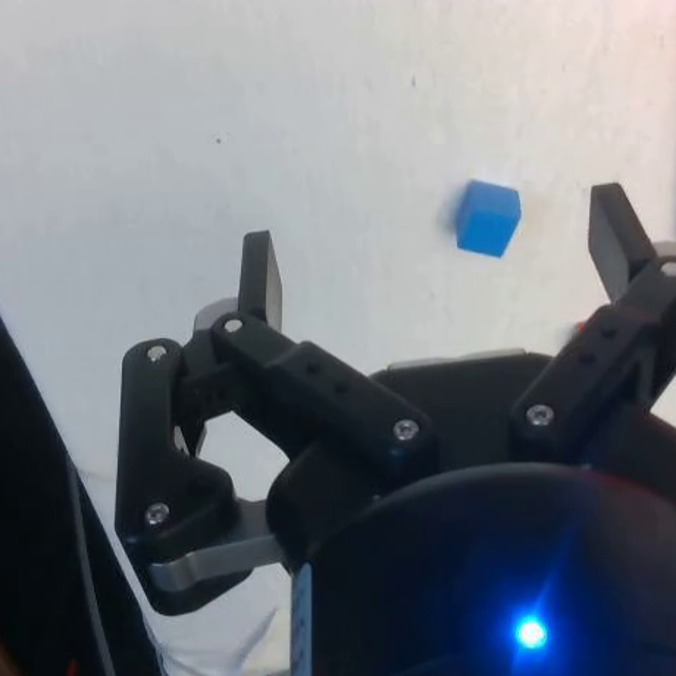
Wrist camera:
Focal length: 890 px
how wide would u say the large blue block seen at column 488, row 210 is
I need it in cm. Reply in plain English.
roughly 3.5 cm
